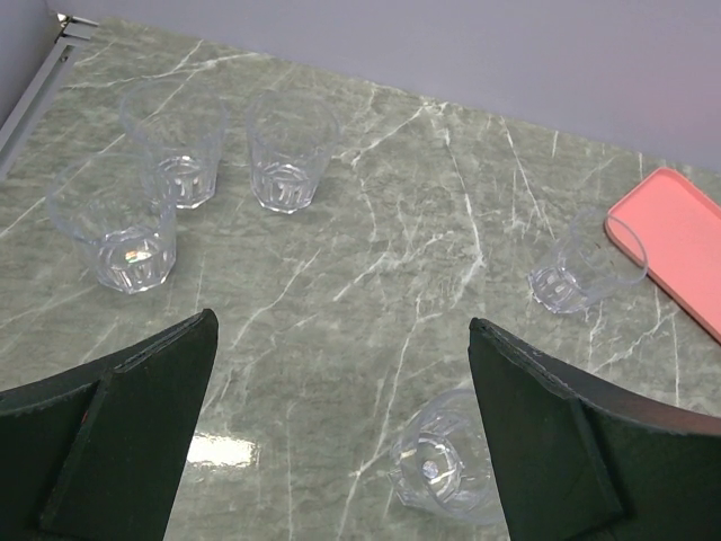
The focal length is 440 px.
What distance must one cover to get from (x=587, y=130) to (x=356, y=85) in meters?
0.355

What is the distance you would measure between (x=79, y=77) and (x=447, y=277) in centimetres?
45.1

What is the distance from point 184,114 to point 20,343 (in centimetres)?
27.5

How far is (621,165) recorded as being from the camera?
651mm

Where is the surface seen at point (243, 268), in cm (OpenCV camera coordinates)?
(-10.7, -0.4, 40.9)

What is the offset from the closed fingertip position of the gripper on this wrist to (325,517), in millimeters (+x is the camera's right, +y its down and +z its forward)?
(-19, 164, 176)

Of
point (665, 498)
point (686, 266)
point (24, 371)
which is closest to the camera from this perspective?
point (665, 498)

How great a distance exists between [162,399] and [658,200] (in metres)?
0.716

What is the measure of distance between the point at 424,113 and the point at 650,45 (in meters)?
0.288

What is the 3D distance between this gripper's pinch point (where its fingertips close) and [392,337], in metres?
0.270

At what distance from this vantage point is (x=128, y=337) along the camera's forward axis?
353 millimetres

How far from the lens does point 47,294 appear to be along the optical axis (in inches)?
13.90

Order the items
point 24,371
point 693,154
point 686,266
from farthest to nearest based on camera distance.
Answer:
point 693,154
point 686,266
point 24,371

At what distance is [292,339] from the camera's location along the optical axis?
1.272 feet

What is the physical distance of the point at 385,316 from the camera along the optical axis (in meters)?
0.423

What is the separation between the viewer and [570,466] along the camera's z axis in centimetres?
7.8

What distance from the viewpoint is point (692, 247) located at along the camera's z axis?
0.593m

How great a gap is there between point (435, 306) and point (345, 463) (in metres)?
0.175

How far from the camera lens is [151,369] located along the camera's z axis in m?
0.104

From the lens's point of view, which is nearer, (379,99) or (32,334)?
(32,334)

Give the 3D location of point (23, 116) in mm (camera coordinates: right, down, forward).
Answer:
(-335, -156, 435)

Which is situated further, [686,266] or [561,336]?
[686,266]

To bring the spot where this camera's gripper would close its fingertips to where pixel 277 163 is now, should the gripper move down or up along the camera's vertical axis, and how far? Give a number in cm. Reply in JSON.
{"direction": "up", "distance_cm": 12.1}

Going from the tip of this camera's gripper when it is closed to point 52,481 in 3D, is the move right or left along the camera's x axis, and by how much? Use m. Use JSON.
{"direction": "left", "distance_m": 0.044}

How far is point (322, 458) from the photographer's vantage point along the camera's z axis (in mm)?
346

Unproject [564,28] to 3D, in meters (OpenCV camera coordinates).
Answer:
(0.250, -0.297, 0.529)

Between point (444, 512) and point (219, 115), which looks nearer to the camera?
point (444, 512)
